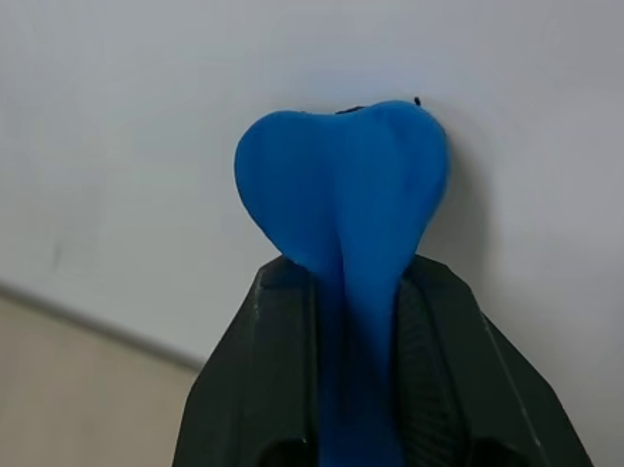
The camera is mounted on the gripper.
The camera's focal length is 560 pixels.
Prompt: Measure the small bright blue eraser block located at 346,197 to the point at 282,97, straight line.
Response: 32 millimetres

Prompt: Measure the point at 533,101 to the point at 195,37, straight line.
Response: 63 millimetres

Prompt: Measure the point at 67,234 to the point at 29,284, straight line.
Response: 32 millimetres

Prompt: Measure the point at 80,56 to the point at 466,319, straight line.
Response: 96 millimetres

